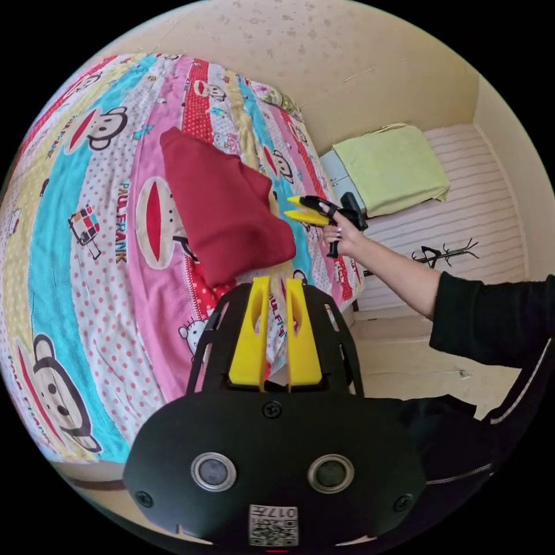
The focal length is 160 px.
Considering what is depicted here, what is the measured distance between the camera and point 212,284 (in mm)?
292

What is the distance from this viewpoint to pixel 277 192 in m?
0.53

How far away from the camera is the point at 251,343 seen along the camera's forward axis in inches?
2.98

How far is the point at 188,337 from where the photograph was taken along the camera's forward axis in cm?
24.2

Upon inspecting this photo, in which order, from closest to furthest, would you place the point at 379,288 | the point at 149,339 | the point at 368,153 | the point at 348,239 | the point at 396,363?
the point at 149,339
the point at 348,239
the point at 396,363
the point at 368,153
the point at 379,288

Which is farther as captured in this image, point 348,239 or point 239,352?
point 348,239

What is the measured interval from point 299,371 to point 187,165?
0.42 m

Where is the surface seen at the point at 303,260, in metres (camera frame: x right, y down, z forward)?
(0.082, -0.080, 0.562)

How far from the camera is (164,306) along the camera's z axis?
23.0 cm

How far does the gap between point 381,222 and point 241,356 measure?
8.282 ft

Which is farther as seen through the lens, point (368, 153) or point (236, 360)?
point (368, 153)

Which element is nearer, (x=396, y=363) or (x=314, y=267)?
(x=314, y=267)

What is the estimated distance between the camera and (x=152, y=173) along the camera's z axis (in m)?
0.24

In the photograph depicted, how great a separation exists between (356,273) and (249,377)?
3.125ft

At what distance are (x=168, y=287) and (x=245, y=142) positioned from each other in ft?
1.85

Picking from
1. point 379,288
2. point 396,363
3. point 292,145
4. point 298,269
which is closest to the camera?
point 298,269

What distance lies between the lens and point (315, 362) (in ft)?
0.22

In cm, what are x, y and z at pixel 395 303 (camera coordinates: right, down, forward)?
(173.6, 29.9, 208.5)

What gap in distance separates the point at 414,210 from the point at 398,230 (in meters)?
0.38

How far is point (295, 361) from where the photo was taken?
69 millimetres

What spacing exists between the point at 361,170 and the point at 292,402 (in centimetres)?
215.1

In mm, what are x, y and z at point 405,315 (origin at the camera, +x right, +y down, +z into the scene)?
(1832, 476, 1945)

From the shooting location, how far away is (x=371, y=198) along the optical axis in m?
1.50
